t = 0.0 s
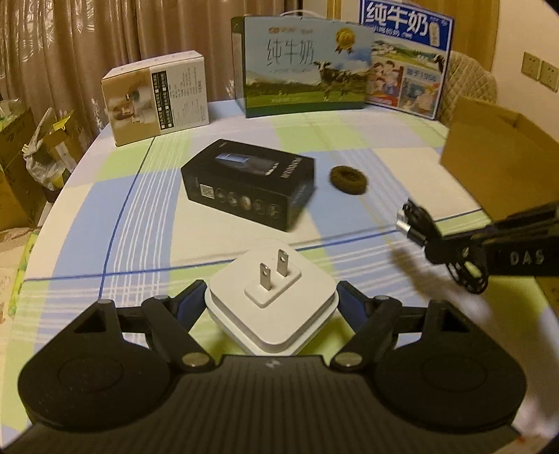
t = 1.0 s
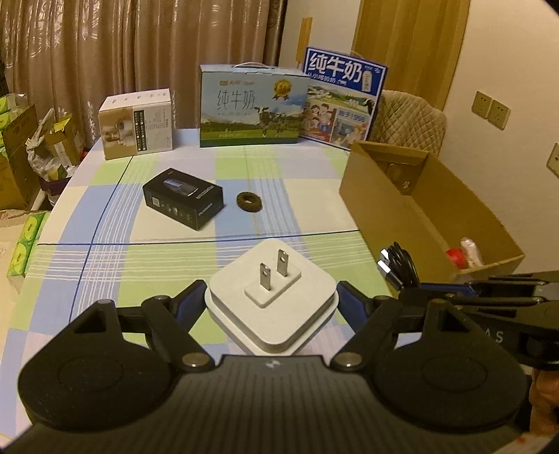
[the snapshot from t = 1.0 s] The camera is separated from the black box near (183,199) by 40.7 cm.
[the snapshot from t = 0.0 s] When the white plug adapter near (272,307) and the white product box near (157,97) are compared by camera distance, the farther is the white product box.
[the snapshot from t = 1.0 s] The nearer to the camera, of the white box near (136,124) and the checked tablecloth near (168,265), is the checked tablecloth.
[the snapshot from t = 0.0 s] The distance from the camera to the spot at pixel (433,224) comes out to 17.4 cm.
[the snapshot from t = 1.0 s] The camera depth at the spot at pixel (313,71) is 62.2 cm.
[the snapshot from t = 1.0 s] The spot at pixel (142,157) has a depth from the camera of 56.9 cm.
